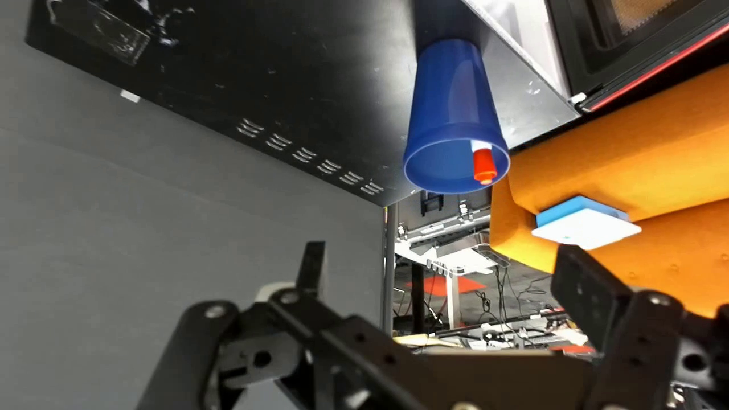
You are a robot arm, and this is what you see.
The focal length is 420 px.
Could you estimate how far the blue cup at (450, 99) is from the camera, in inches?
Looking through the camera, the blue cup at (450, 99) is about 13.2in away.

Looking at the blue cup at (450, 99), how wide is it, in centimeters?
The breadth of the blue cup at (450, 99) is about 7.2cm.

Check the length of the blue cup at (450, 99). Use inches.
The object referred to as the blue cup at (450, 99) is roughly 5.5in long.

